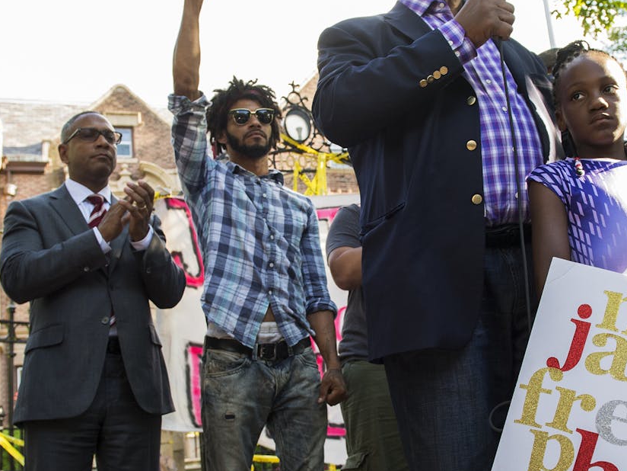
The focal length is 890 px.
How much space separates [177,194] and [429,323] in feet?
21.2

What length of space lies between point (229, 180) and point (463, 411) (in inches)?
89.3

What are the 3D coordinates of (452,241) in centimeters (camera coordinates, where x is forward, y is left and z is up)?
(225, -35, -2)

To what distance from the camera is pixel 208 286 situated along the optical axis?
13.0 feet

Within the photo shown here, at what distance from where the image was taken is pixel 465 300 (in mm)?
2210

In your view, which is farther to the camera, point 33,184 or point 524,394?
point 33,184

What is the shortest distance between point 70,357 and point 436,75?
7.11ft

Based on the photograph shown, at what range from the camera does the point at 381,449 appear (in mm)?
4364

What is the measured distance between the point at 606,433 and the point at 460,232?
603mm

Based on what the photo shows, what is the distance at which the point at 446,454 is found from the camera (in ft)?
7.21

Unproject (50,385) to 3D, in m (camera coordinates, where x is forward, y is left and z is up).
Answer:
(3.65, 1.07, -0.61)

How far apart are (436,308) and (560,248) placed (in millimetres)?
432

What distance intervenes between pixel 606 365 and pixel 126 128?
2936cm

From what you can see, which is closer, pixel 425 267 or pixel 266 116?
pixel 425 267

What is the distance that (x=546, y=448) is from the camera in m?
2.16

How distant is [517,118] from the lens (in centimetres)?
256

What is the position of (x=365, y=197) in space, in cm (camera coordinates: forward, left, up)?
(252, -15, 11)

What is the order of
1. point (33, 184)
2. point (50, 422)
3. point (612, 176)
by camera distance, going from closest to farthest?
point (612, 176) → point (50, 422) → point (33, 184)

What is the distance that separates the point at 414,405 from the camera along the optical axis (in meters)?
2.28

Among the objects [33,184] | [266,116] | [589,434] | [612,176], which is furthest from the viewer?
[33,184]

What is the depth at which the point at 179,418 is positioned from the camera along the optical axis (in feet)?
23.7

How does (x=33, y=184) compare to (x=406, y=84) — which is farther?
(x=33, y=184)

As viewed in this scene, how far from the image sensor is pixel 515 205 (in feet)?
8.01
